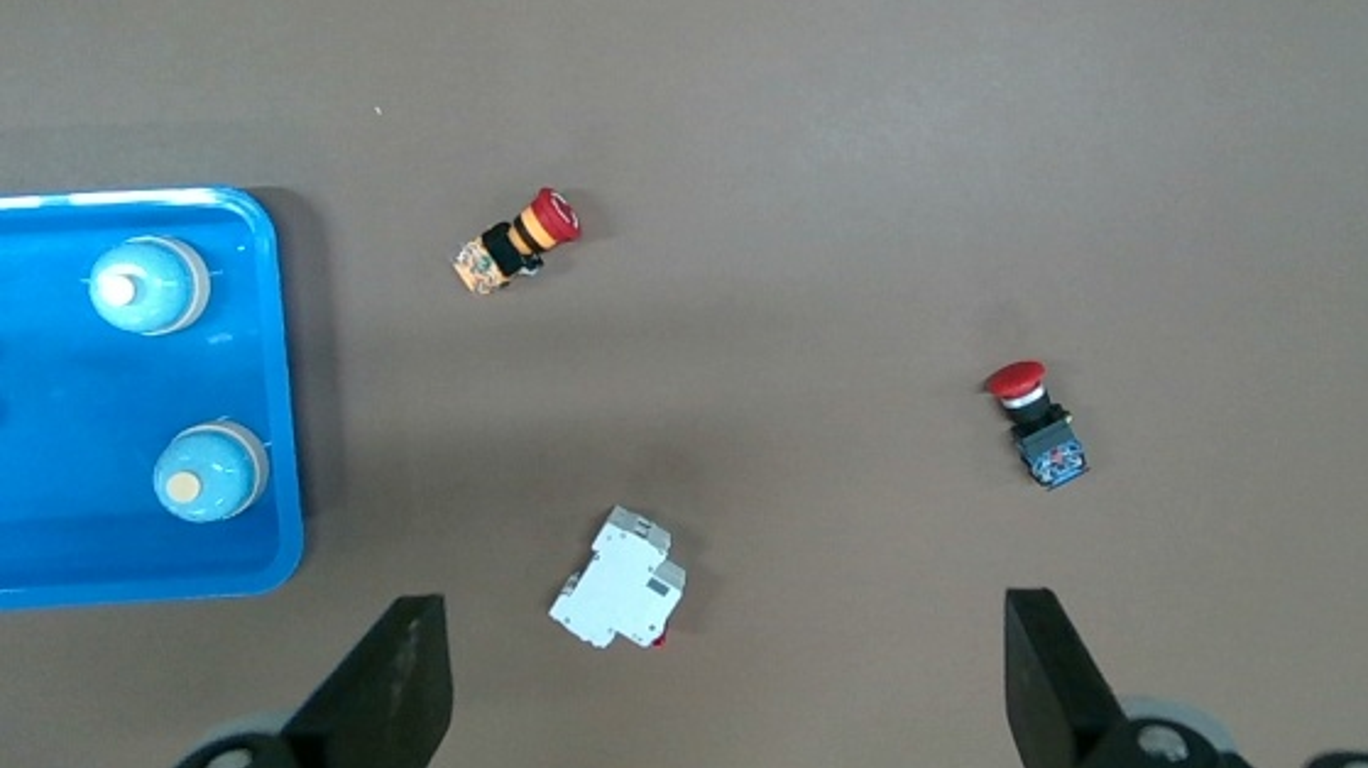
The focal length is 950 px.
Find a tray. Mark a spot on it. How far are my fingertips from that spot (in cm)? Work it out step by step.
Where the fingertips would meet: pixel (726, 610), depth ≈ 16.4 cm
Tray: pixel (94, 397), depth ≈ 62.6 cm
Ahead = object depth − fingertip depth = 62.6 − 16.4 = 46.2 cm
Right of the fingertips ≈ -45.3 cm
Down from the fingertips ≈ 2.8 cm
Distance = √(ahead² + right² + down²) = √(46.2² + (-45.3)² + 2.8²) = 64.8 cm
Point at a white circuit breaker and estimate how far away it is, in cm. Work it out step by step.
Pixel: (627, 590)
Opposite edges: (592, 644), (663, 532)
Span in the image = √((663 − 592)² + (644 − 532)²) = 133 px
Actual span ≈ 8.3 cm
Depth = focal length × actual span ÷ span in the image = 950 × 8.3 ÷ 133 = 59.3 cm
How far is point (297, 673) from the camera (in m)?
0.64
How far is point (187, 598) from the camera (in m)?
0.64
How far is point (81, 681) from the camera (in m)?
0.64
